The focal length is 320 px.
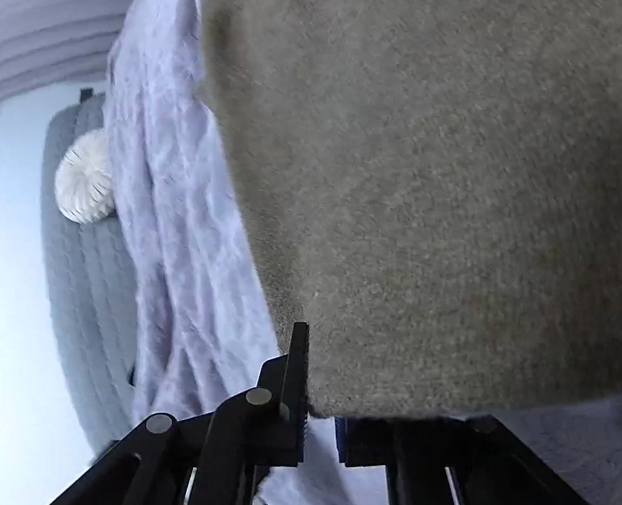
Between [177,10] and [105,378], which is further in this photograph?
[105,378]

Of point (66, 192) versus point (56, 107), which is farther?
point (56, 107)

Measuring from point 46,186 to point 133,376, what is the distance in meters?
0.910

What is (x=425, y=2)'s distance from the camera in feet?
0.223

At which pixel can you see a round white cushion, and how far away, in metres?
(84, 178), 0.949 metres

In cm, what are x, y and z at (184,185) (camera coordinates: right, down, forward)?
(-18.5, -9.7, 44.3)

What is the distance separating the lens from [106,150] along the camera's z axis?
93.5 centimetres

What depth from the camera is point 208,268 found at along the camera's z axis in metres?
0.395

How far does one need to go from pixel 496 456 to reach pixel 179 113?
0.456 metres

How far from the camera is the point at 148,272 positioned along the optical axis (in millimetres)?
639

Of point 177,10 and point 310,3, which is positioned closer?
point 310,3

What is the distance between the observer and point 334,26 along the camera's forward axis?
99 mm

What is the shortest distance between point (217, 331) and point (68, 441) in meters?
1.075

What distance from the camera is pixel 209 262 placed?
383mm

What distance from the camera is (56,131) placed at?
1.138 m

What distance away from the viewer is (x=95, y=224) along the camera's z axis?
1010 millimetres

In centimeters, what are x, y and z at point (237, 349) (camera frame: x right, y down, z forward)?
(-9.3, 12.1, 38.7)

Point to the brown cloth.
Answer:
[484, 155]

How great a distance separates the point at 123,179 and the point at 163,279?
0.414m
